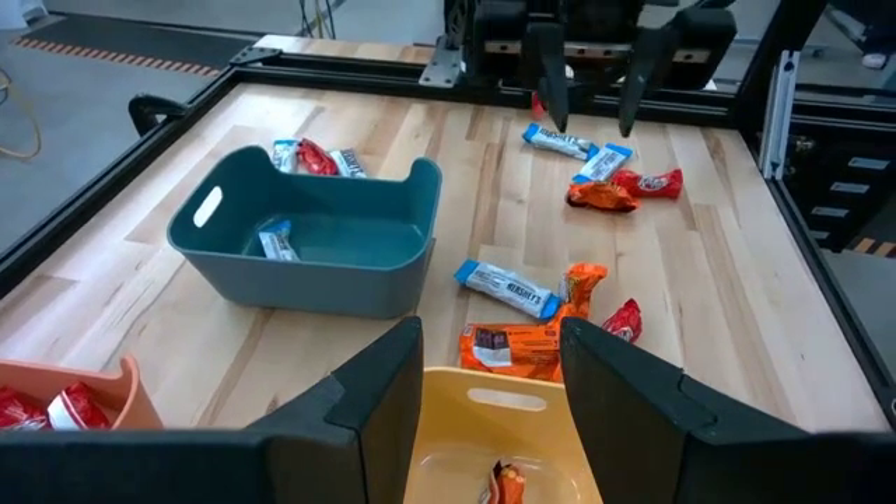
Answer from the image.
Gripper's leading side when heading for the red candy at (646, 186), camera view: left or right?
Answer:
Right.
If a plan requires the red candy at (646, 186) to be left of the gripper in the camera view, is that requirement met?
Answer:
No.
